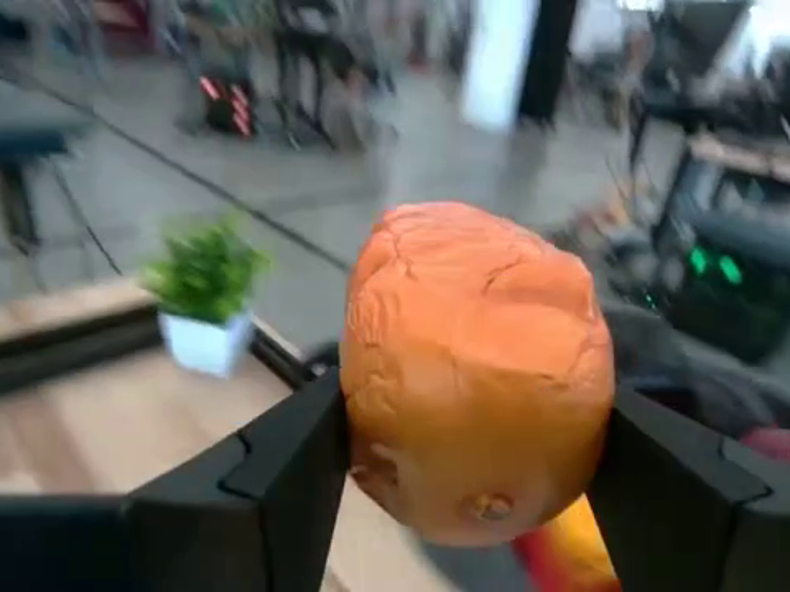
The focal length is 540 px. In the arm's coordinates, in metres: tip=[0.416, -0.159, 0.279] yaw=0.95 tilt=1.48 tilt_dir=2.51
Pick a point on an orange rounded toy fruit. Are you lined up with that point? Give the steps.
Orange rounded toy fruit: at (478, 360)
Going straight down, the gripper lands at: (465, 393)
Gap right in the image ≈ -0.004 m
Gap up in the image ≈ -0.022 m (measured parallel to the ground, though from here the point appears above the landing spot)
Image right, in the arm's axes = (cos(yaw), sin(yaw)) = (cos(0.95), sin(0.95)) = (0.582, 0.813)
Image up, in the arm's axes = (-sin(yaw), cos(yaw)) = (-0.813, 0.582)
Move = gap right · image right + gap up · image up = -0.004 · (0.582, 0.813) + (-0.022) · (-0.813, 0.582) = (0.016, -0.016) m
New position = tip + move = (0.416, -0.159) + (0.016, -0.016) = (0.432, -0.175) m
Distance to move = √(0.016² + (-0.016)²) = 0.023 m
Lined up (within 0.02 m)? 0.023 ≥ 0.02, so no
